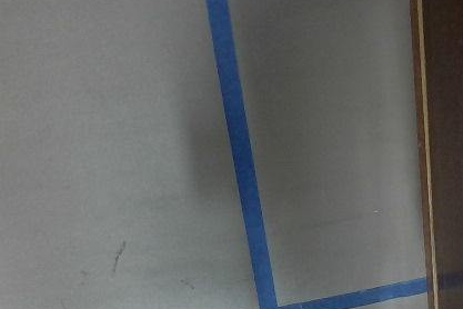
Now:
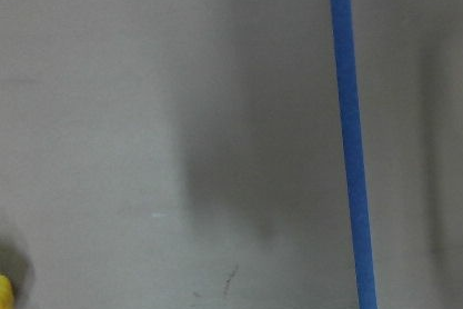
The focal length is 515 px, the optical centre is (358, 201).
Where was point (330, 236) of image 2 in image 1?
[219, 211]
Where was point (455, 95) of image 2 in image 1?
[341, 66]
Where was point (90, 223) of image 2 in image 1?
out of view
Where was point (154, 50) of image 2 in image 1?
[17, 27]
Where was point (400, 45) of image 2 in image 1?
[279, 16]
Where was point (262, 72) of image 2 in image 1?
[134, 47]
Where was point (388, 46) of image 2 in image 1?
[266, 17]
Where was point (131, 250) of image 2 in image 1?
[12, 230]
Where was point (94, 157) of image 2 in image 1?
out of view
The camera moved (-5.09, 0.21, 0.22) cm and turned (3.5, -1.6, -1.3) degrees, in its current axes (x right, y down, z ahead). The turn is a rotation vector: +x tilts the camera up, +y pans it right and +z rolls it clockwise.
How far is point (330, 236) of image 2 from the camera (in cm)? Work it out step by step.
Match in image 1: (219, 211)
Lens distortion: small
With the camera's turn undone = (219, 211) rotated by (-3.5, 1.6, 1.3) degrees = (233, 239)
Disparity in x = 233 - 330 = -97 px
Pixels from centre = 233 - 358 = -125 px
Depth = (focal length * move right - pixels from centre * move ahead) / disparity = (515 * (-5.09) - (-125) * 0.22) / (-97) = (-2621.35 - (-27.5)) / (-97) = -2593.85 / (-97) = 26.7 cm
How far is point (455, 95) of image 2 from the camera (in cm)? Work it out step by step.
Match in image 1: (341, 66)
Lens distortion: small
With the camera's turn undone = (341, 66) rotated by (-3.5, 1.6, 1.3) degrees = (358, 99)
Disparity in x = 358 - 455 = -97 px
Pixels from centre = 358 - 358 = 0 px
Depth = (focal length * move right - pixels from centre * move ahead) / disparity = (515 * (-5.09) - 0 * 0.22) / (-97) = (-2621.35 - 0) / (-97) = -2621.35 / (-97) = 27.0 cm
